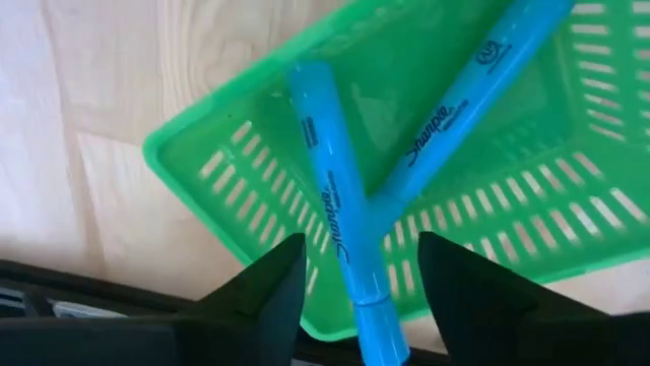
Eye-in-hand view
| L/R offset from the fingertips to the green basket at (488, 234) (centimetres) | 5.9 right |
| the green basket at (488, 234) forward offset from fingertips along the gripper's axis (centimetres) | 3.0 |
